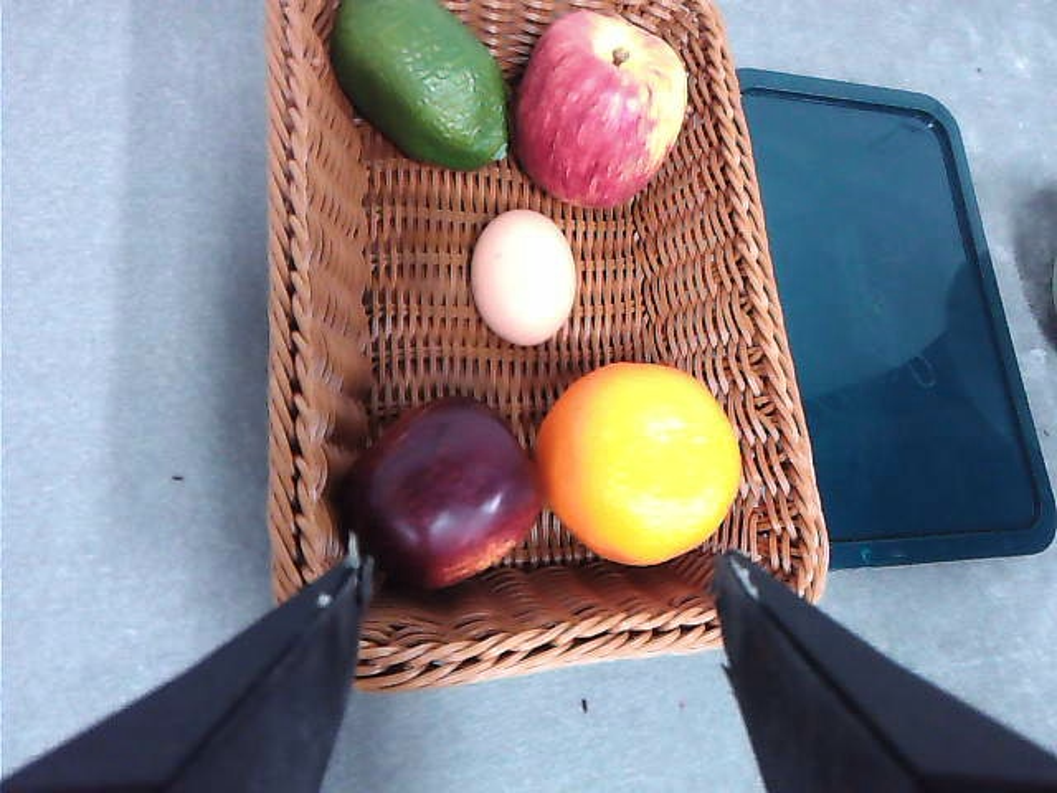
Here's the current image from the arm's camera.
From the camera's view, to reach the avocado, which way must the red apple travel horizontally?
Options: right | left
left
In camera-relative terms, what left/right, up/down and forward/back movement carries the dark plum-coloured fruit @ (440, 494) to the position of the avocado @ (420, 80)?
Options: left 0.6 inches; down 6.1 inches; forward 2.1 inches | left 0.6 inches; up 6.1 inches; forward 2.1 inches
left 0.6 inches; up 6.1 inches; forward 2.1 inches
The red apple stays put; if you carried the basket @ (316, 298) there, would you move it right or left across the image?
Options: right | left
right
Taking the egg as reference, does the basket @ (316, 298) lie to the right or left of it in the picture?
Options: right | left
left
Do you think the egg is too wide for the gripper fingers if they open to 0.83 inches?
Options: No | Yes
Yes
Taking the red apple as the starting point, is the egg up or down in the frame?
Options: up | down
down
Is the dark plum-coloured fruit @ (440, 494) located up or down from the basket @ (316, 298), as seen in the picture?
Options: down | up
down
